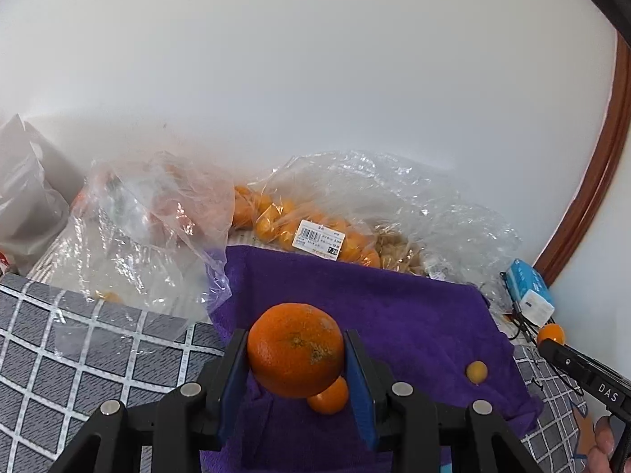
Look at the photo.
Q: Relative to the purple towel near (428, 328), is steering to the right a move toward or away from it?
Options: toward | away from
A: toward
Q: Compared with the smaller orange near (328, 402), does the big mandarin near (295, 347) need the focus ring turned more toward minimum focus?
Options: yes | no
A: yes
Q: Which half of the photo could be discarded by mistake without losing the part of the purple towel near (428, 328), left or right?
Options: left | right
A: left
